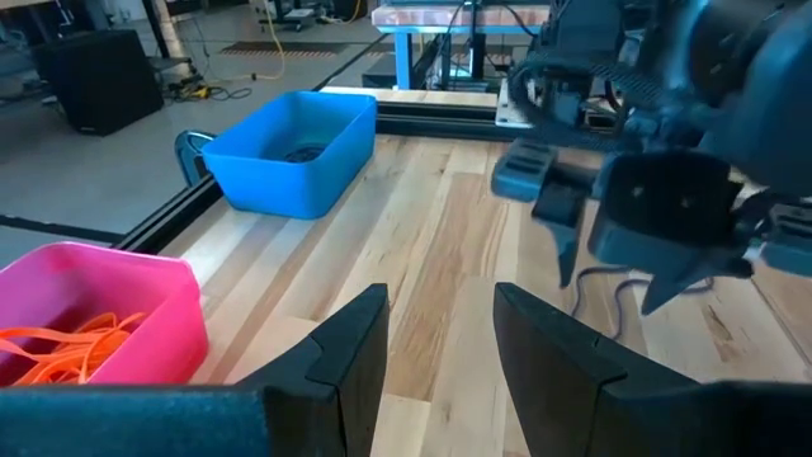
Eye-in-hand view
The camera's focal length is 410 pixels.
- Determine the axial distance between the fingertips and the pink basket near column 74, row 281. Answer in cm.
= 16.4
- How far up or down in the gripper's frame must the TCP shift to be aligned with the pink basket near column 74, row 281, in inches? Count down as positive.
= 3.0
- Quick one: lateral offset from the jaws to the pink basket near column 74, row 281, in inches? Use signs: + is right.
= -9.8
